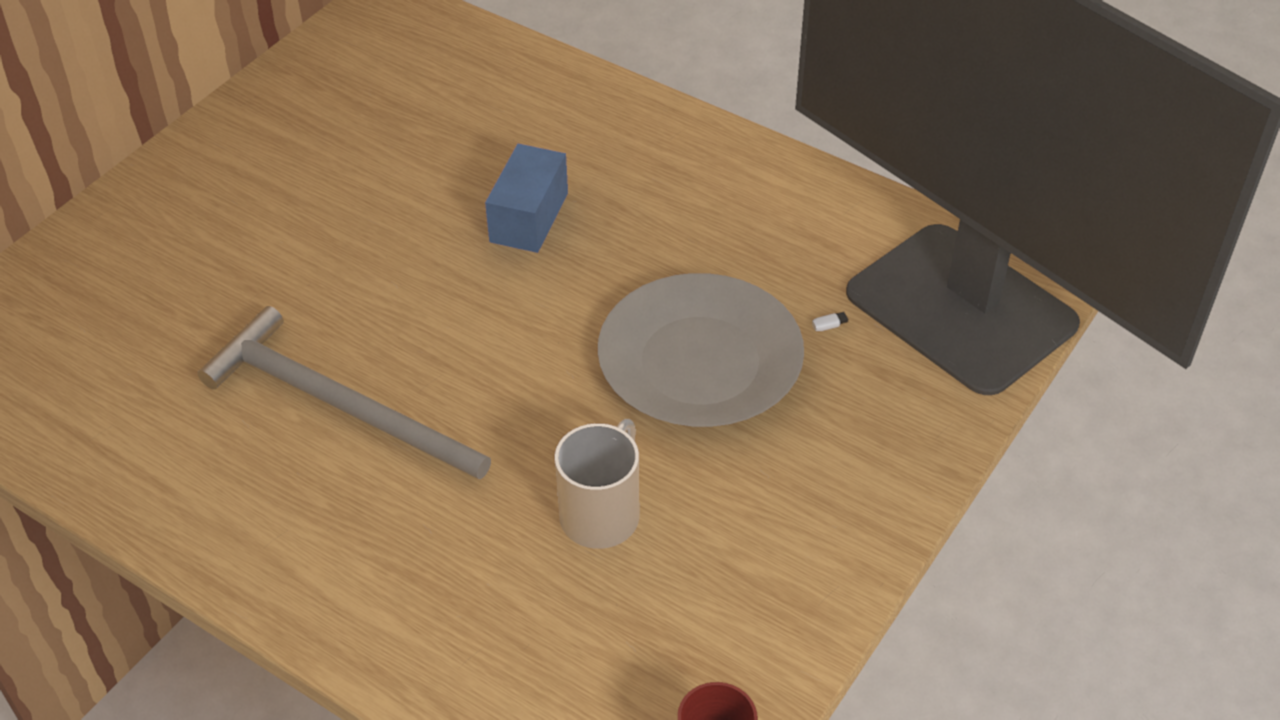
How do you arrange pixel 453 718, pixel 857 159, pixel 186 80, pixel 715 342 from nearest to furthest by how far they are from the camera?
pixel 453 718, pixel 715 342, pixel 186 80, pixel 857 159

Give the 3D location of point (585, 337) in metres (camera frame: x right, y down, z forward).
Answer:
(-0.060, -0.025, 1.776)

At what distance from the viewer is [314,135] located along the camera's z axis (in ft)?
6.571

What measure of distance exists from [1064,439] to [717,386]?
3.935 ft

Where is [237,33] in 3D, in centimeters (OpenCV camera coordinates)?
(-51.0, -41.4, 205.4)

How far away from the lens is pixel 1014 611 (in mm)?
2509

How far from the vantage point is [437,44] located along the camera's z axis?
2122 millimetres

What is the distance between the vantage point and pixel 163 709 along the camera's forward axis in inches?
94.73

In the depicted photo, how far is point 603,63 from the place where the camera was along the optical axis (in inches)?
82.41

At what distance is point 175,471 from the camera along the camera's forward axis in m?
1.656

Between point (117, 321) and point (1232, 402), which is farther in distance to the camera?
point (1232, 402)

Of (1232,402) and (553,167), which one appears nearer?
(553,167)

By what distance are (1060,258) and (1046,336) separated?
15.3 cm

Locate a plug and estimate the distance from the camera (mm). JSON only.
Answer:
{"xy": [829, 321], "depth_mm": 1775}

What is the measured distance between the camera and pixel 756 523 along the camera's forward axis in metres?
1.608

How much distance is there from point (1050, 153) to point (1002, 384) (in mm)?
272

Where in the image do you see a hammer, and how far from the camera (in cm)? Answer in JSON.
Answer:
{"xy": [333, 393], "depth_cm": 169.3}

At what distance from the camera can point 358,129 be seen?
2010 mm

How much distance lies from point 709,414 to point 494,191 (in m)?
0.377
